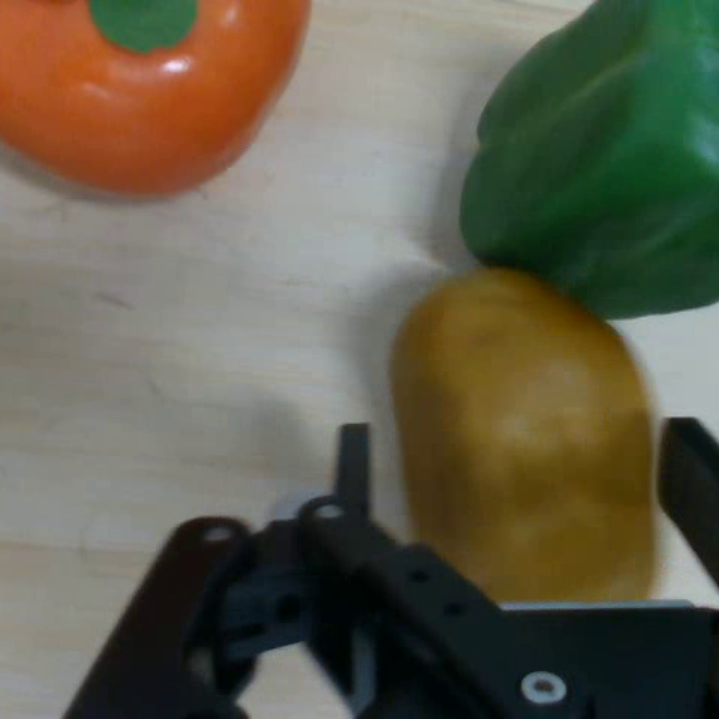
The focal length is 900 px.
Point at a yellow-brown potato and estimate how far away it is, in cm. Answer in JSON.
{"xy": [523, 408], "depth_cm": 18.8}
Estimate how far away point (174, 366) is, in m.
0.24
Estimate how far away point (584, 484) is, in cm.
19.4
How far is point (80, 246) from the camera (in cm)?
24.0
